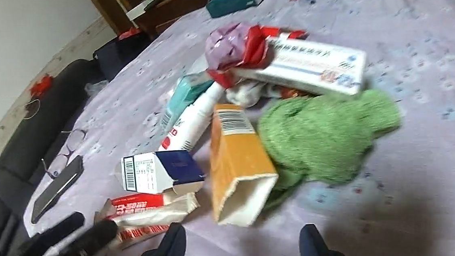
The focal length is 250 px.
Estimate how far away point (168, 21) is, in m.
1.116
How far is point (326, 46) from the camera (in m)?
0.188
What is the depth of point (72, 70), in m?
1.170
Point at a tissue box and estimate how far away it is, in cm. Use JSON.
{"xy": [236, 0], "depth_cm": 53.5}
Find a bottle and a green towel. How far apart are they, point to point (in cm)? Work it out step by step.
Bottle: at (193, 120), depth: about 24.2 cm
Green towel: at (321, 138), depth: about 13.8 cm
Difference across the image: about 9.9 cm
Depth difference = 24.2 - 13.8 = 10.4 cm
Total distance = sqrt(difference across the image^2 + depth difference^2) = sqrt(9.9^2 + 10.4^2) = 14.4 cm
